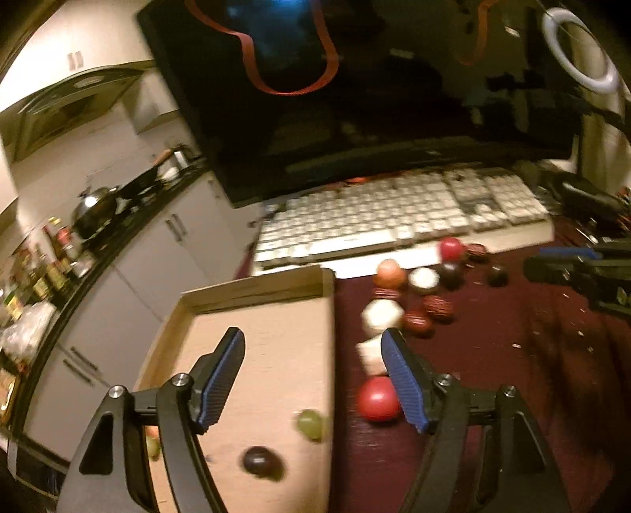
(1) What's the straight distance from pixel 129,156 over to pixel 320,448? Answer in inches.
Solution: 72.1
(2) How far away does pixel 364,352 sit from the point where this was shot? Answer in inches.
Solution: 7.0
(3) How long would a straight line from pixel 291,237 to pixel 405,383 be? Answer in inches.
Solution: 10.7
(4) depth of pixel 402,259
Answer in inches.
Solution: 10.8
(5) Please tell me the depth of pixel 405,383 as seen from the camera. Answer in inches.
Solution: 3.2
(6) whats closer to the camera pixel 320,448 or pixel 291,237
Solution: pixel 320,448
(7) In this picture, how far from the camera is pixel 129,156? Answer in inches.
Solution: 45.7
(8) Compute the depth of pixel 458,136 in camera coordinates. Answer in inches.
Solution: 11.5
